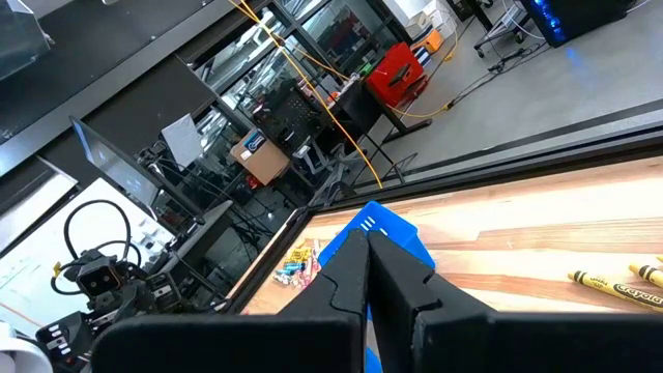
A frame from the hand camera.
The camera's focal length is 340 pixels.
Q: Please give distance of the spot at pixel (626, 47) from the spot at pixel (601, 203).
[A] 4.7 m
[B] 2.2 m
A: B
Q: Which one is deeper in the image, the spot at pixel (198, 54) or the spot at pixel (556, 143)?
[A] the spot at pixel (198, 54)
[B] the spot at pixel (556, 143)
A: A
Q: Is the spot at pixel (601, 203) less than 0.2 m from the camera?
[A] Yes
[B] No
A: B
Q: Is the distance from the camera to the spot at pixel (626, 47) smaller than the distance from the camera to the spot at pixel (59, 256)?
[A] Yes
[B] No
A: A
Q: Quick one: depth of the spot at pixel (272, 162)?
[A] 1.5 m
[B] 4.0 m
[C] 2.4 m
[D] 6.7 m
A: C
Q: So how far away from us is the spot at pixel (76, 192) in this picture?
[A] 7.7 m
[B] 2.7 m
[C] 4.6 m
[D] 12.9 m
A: B
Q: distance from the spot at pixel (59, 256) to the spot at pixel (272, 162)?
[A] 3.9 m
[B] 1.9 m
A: B
